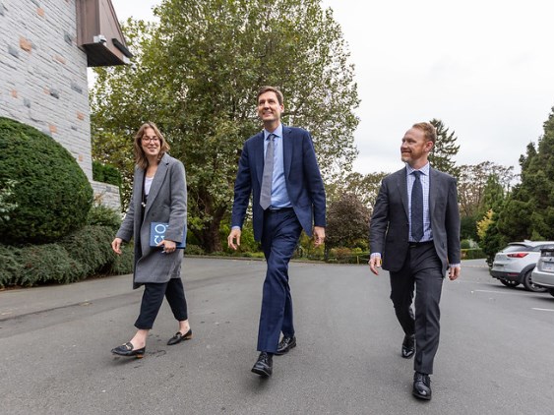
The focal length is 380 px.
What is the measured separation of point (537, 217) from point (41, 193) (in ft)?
54.7

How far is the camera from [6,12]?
8.48 m

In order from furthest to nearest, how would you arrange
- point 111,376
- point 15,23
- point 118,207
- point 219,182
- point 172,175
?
point 219,182 > point 118,207 > point 15,23 > point 172,175 > point 111,376

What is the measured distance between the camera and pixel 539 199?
51.3 ft

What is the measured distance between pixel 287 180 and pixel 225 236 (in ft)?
83.7

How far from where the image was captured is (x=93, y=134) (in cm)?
1573

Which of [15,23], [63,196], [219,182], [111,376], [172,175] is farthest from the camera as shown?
[219,182]

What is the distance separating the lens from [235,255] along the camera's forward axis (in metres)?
23.4

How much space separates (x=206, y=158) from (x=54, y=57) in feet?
27.1

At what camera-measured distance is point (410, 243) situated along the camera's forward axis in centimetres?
276

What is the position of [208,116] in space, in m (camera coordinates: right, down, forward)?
(-3.34, -4.42, 18.68)

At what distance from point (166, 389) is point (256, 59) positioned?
16473 millimetres

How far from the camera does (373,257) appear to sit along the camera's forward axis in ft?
9.22

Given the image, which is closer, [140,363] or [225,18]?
[140,363]

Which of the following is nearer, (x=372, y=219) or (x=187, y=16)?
(x=372, y=219)

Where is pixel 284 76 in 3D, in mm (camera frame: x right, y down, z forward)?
(371, -6125, 17870)

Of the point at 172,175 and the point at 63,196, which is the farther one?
the point at 63,196

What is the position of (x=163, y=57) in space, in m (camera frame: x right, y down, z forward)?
(-5.38, -7.15, 18.36)

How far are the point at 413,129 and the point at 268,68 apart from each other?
15698 mm

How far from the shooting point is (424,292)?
8.46ft

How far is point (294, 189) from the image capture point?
2.86 meters

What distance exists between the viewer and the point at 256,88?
18.2 meters

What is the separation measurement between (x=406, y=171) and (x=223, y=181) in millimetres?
14982
